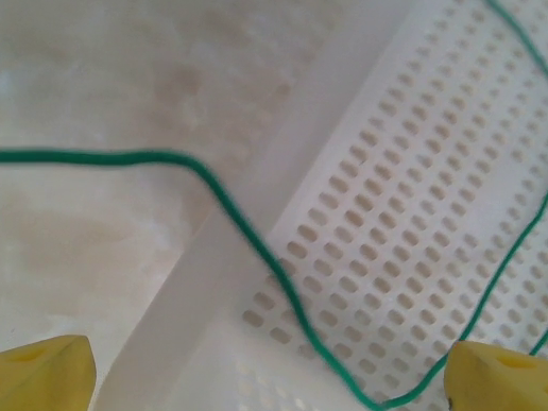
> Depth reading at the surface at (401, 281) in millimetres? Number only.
214
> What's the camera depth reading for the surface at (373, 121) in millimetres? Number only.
211
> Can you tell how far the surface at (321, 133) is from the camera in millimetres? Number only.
203
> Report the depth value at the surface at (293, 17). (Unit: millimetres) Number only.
206
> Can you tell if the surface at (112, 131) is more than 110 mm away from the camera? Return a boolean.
true
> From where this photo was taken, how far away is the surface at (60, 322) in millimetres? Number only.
176
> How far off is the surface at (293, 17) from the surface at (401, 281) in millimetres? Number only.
143
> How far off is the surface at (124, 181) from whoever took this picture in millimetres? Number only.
184
